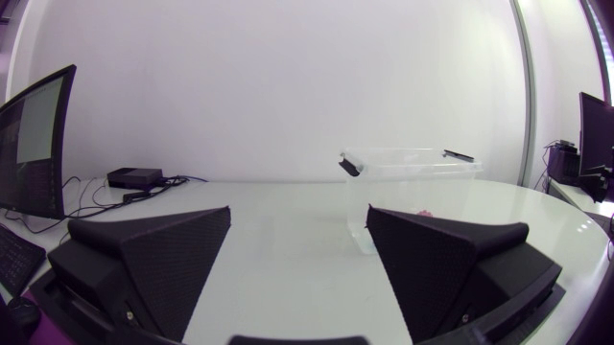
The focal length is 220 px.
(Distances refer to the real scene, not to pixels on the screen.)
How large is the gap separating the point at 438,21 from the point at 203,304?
120.8 cm

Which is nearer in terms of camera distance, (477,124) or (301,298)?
(301,298)

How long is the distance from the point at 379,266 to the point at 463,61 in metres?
0.980

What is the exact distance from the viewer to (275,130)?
768mm

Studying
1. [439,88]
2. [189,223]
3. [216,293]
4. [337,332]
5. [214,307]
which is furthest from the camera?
[439,88]

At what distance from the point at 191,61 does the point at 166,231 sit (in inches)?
32.87

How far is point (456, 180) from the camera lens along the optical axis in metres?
0.341

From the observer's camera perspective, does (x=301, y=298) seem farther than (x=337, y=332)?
Yes

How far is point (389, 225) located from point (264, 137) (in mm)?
712

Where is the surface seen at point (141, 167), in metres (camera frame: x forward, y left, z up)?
(0.776, 0.687, -0.048)

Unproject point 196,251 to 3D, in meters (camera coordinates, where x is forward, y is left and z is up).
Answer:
(0.071, 0.039, -0.037)

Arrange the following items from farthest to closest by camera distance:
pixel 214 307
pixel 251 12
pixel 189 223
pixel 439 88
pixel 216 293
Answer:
pixel 439 88, pixel 251 12, pixel 216 293, pixel 214 307, pixel 189 223

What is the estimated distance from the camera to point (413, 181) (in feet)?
1.078

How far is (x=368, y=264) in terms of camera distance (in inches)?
13.17

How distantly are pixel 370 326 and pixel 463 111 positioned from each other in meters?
0.973

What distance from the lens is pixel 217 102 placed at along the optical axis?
739 mm

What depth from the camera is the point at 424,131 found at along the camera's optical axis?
0.782m

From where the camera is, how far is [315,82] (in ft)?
2.422

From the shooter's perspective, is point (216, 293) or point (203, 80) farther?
point (203, 80)

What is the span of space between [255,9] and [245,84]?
0.306 metres

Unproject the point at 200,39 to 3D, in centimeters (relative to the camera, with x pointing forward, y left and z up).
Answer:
(68.5, 37.4, 44.6)

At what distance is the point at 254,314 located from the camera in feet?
0.752

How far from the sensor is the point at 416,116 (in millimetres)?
770
